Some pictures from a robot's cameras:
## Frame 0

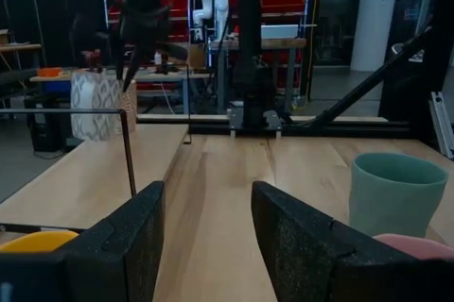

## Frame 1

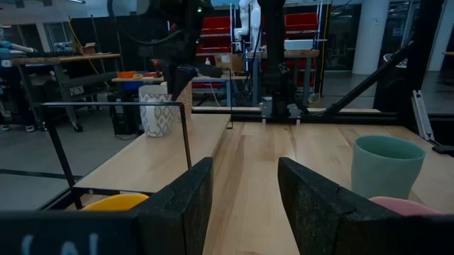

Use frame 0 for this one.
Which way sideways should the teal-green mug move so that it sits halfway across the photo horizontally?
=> left
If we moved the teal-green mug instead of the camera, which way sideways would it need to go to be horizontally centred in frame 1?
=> left
